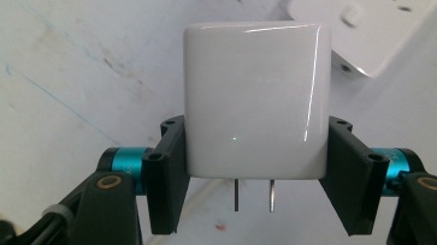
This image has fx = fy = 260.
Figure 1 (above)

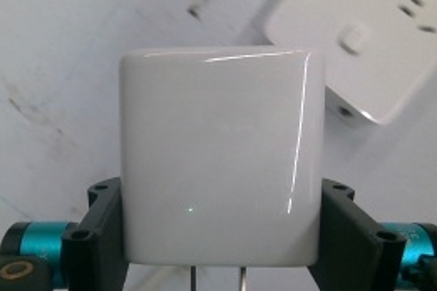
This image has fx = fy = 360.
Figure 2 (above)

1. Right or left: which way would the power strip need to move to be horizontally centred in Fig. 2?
left
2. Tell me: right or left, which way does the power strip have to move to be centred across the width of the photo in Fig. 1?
left
